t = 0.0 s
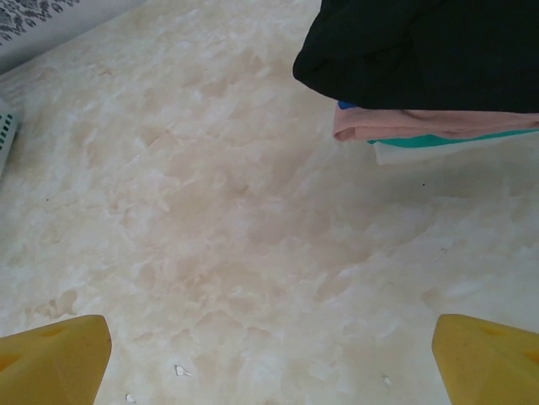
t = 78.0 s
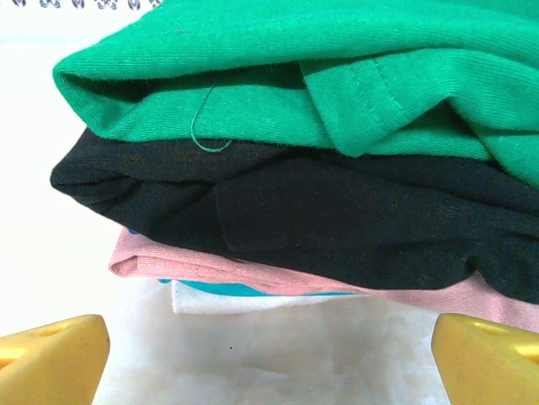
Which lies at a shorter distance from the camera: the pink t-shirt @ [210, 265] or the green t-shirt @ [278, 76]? The green t-shirt
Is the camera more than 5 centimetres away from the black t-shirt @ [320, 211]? Yes
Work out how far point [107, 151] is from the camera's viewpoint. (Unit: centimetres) 10.5 centimetres
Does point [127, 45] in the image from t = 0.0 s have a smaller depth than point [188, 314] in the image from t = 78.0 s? No
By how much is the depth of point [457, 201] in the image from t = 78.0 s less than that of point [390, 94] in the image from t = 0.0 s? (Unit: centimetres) 8.3 centimetres
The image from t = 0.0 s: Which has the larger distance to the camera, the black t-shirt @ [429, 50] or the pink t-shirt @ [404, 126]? The pink t-shirt
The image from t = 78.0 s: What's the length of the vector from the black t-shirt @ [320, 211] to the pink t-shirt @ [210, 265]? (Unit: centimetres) 5.4 centimetres
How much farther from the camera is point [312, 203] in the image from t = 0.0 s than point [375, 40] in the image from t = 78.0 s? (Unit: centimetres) 18.2 centimetres
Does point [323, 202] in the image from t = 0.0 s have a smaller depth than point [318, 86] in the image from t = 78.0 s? No
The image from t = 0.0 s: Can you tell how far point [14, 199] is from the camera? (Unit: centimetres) 43.5 centimetres
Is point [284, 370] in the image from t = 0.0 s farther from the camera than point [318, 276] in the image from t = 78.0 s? Yes
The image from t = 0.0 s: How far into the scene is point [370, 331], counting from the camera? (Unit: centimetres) 21.4 centimetres
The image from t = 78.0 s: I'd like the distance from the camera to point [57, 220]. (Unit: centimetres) 20.8 centimetres
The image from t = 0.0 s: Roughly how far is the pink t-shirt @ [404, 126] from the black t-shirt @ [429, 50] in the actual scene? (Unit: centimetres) 5.2 centimetres
